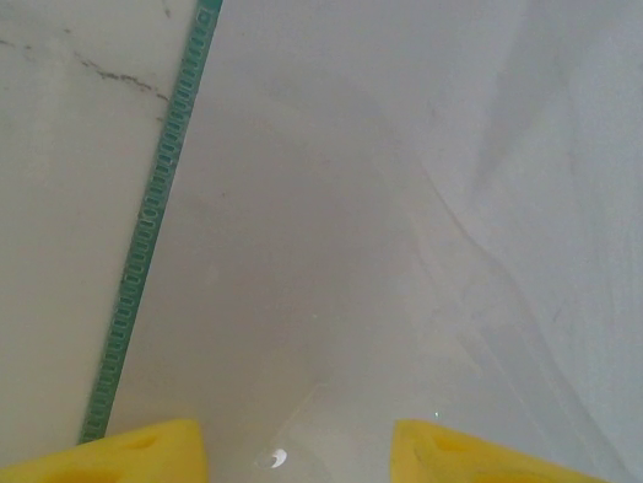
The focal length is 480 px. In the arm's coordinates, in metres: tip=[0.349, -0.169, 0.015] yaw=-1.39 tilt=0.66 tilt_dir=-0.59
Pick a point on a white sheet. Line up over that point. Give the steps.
White sheet: pixel (341, 246)
Spot straight below the gripper: (280, 432)
Offset right in the picture ≈ 0.014 m
Offset up in the picture ≈ 0.039 m
Picture right, in the arm's axes = (cos(yaw), sin(yaw)) = (cos(-1.39), sin(-1.39)) = (0.180, -0.984)
Picture up, in the arm's axes = (-sin(yaw), cos(yaw)) = (0.984, 0.180)
Move = offset right × picture right + offset up × picture up = 0.014 × (0.180, -0.984) + 0.039 × (0.984, 0.180) = (0.041, -0.007) m
Goal = tip + move = (0.349, -0.169) + (0.041, -0.007) = (0.390, -0.176) m
Distance to move = √(0.041² + (-0.007)²) = 0.042 m
Lined up before moving (within 0.02 m)? 0.042 ≥ 0.02, so no
